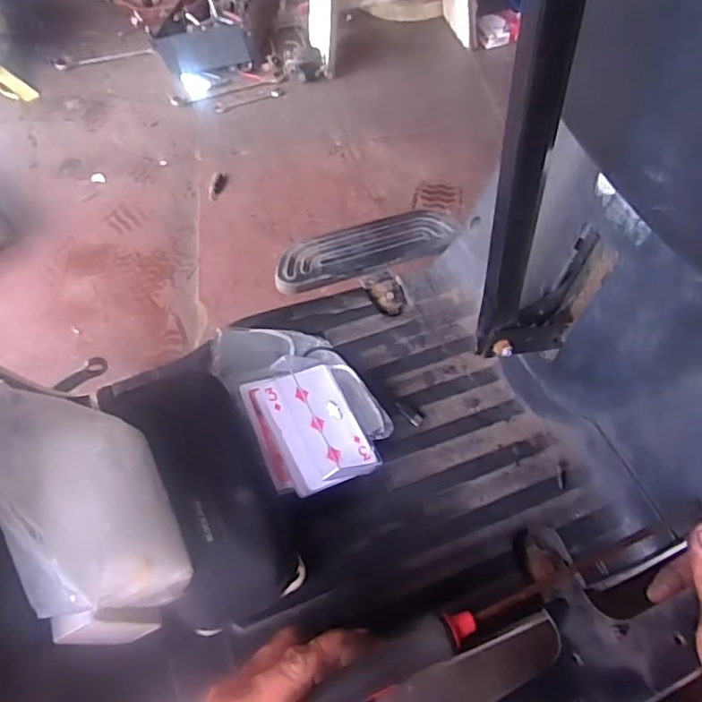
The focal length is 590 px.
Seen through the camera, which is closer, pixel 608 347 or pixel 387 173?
pixel 608 347

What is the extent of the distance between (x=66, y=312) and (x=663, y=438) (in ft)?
2.832

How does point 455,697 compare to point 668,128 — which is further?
point 455,697

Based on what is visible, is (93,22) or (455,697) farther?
(93,22)

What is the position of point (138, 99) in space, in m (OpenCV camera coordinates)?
(-0.452, -0.533, 1.256)

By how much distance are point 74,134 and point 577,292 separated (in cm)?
114.0

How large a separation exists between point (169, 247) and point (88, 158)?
12.99 inches

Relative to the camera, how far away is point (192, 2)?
1.333m

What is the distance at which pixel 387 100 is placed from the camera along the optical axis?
46.33 inches

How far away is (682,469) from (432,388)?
189 millimetres

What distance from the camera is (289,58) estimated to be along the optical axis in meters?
1.242

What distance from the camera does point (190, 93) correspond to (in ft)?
4.093

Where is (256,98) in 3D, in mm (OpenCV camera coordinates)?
(-197, -527, 1232)

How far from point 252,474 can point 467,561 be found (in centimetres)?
16.0

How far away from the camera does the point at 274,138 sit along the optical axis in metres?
1.151

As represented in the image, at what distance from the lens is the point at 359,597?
39.5 centimetres

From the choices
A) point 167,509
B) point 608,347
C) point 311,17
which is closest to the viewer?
point 167,509

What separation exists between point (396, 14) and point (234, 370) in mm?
1193

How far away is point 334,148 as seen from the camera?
1124mm

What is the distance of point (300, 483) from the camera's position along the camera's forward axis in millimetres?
416

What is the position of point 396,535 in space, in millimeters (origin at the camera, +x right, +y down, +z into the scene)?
(32, 130, 417)

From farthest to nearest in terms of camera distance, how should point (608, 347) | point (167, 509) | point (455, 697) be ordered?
point (455, 697) → point (608, 347) → point (167, 509)

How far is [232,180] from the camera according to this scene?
3.539ft
